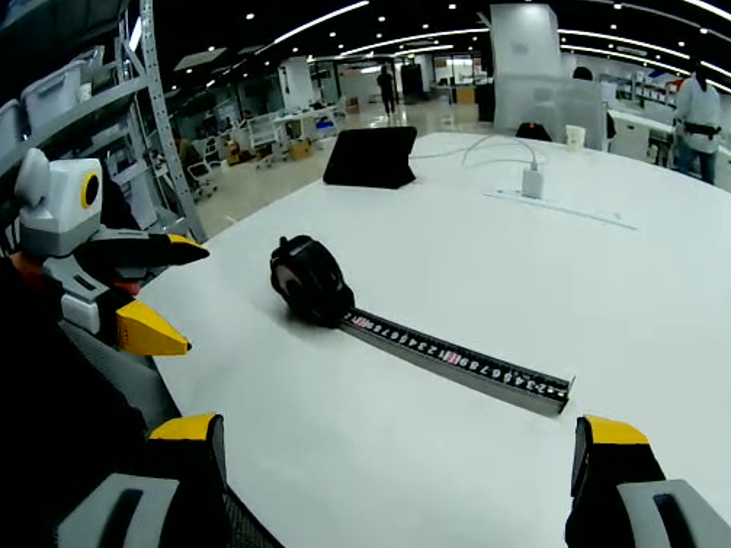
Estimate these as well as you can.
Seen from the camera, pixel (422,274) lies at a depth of 36.4 cm.
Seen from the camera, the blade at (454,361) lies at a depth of 23.9 cm.
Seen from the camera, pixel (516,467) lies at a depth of 16.1 cm.
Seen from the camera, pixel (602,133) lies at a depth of 80.3 cm.
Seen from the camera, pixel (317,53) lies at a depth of 451.3 cm.
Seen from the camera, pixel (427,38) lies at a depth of 421.3 cm.
